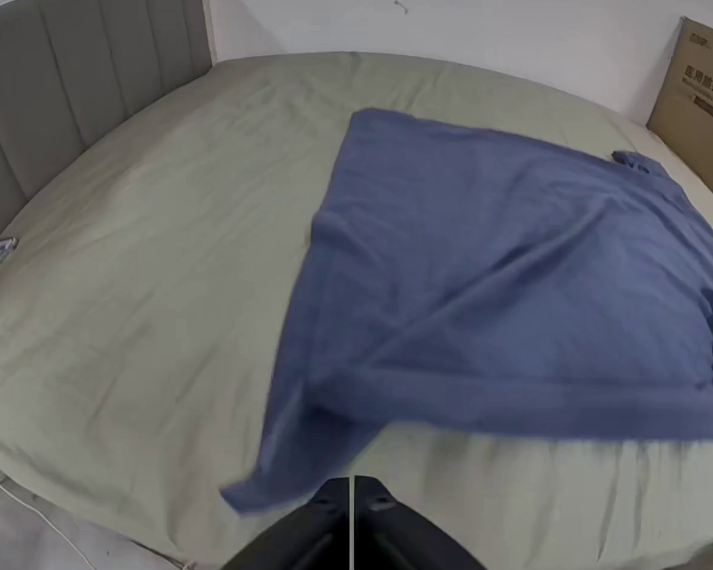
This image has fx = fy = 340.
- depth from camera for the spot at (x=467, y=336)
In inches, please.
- 8.2 inches
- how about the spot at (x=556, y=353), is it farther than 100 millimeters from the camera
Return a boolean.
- true
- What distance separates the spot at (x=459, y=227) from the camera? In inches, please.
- 11.6 inches
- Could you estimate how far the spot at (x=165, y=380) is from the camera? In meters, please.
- 0.181 meters
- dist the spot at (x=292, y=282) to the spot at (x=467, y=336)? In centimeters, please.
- 12.4 centimeters
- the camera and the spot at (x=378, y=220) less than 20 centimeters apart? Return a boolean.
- false
